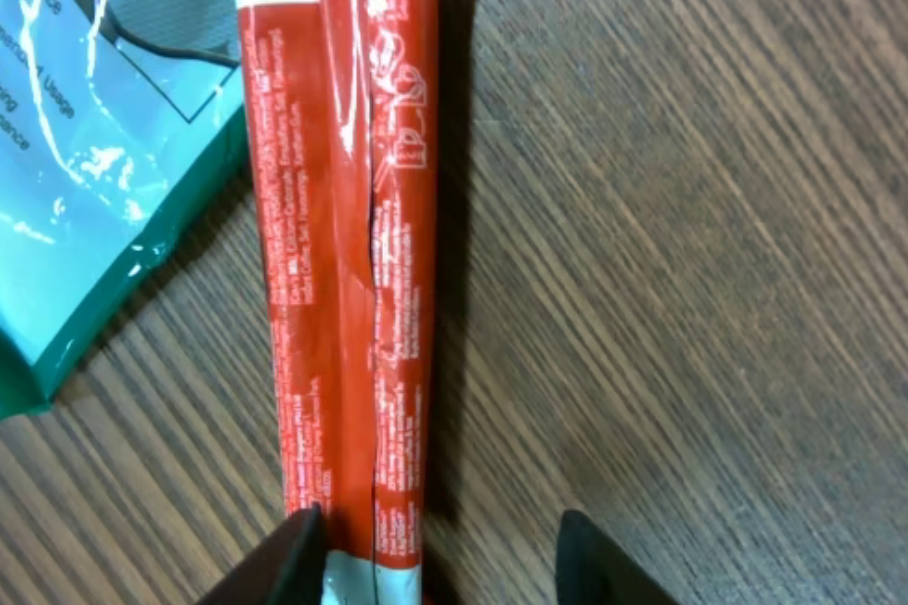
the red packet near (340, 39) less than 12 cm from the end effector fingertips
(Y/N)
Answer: Y.
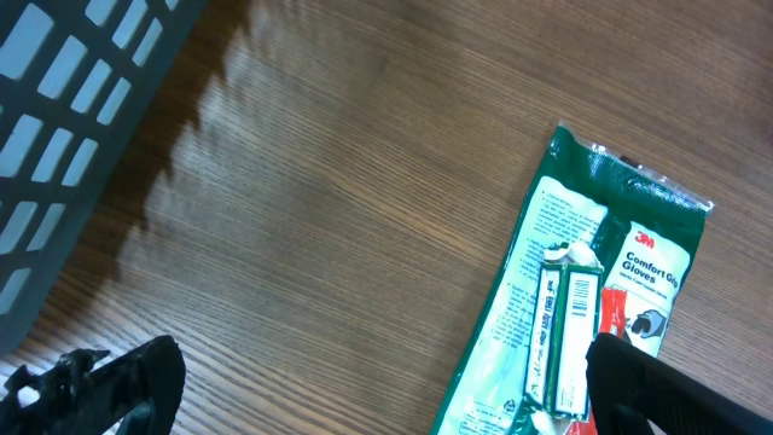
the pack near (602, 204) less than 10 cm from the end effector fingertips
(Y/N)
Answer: N.
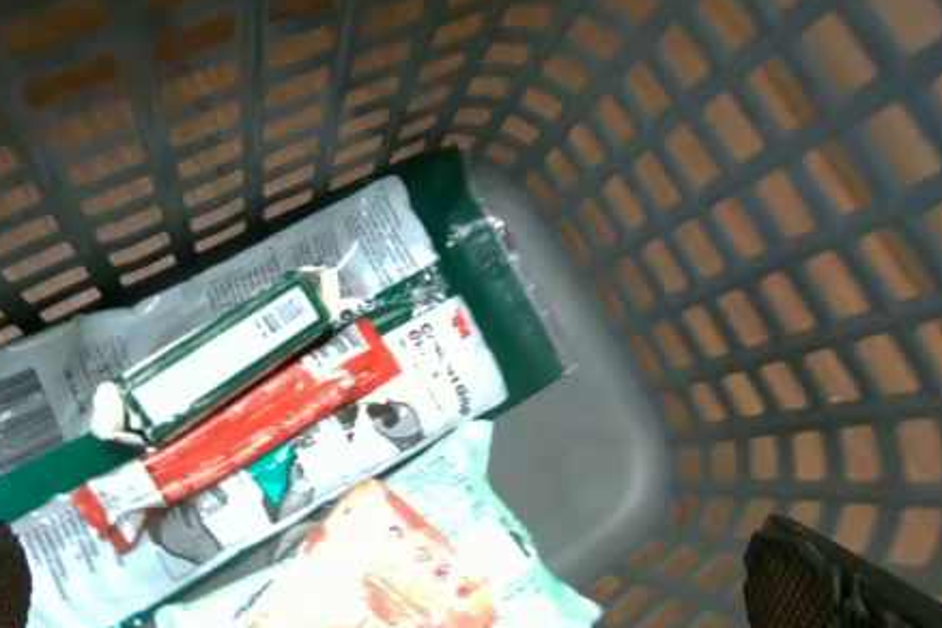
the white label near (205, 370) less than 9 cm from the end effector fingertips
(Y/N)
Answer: N.
